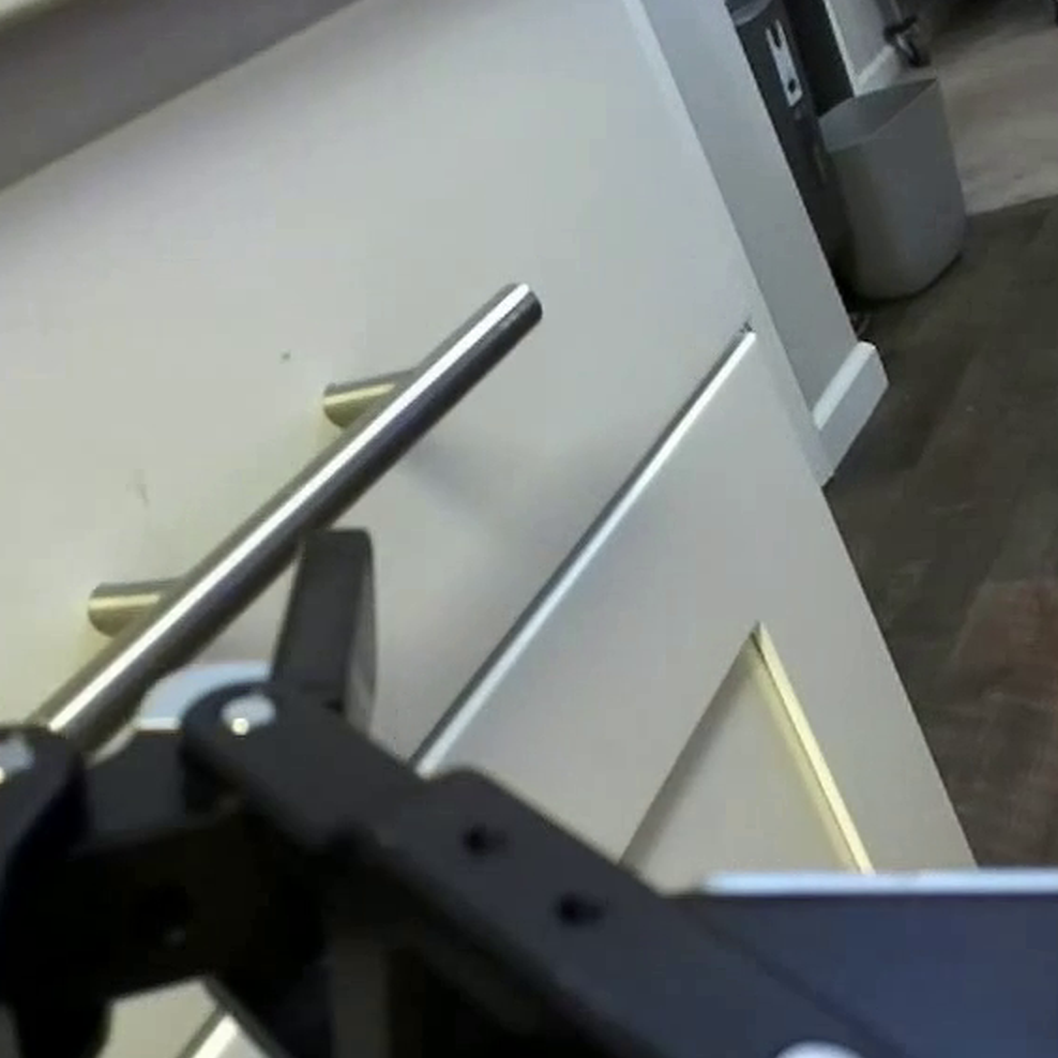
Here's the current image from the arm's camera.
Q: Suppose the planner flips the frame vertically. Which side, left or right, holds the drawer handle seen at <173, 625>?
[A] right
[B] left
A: B
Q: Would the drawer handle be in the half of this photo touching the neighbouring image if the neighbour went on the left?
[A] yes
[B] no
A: A
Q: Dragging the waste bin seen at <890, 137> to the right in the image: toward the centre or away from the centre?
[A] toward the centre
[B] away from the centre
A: B
